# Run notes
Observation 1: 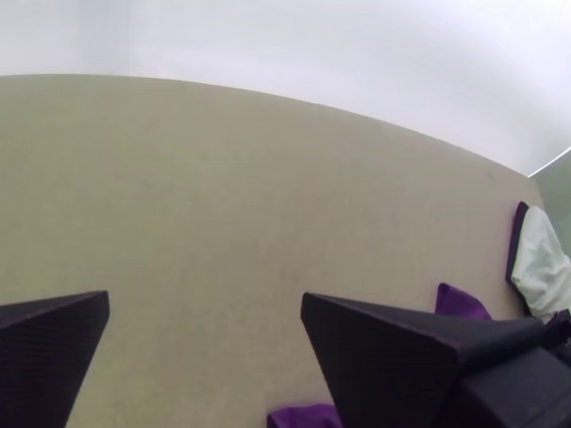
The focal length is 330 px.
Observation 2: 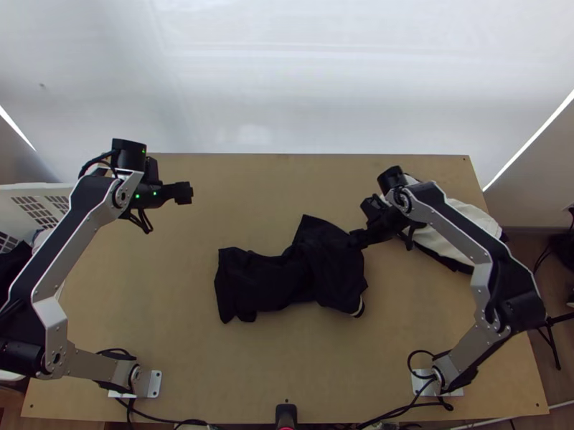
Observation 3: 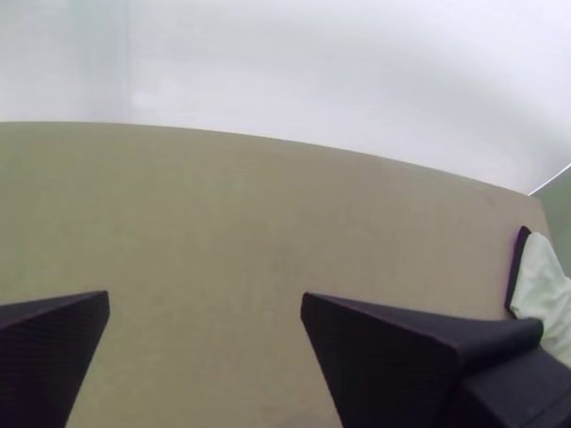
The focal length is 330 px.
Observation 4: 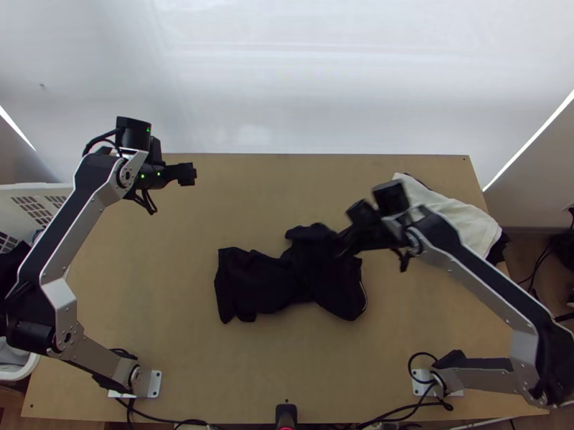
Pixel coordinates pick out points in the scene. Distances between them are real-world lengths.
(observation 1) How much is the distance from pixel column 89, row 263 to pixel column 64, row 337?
I'd say 8.0 inches.
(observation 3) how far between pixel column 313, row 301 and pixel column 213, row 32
Roughly 15.1 inches in a straight line.
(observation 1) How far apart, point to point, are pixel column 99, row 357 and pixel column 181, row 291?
approx 3.6 inches
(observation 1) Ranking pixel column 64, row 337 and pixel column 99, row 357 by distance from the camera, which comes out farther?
Farther: pixel column 99, row 357
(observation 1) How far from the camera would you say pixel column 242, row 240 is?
11.8 inches, roughly.
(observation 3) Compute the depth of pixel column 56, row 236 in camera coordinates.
That's 10.3 inches.
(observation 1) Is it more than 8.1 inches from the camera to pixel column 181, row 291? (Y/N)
Y.
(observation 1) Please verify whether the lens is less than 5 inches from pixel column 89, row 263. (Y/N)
N.
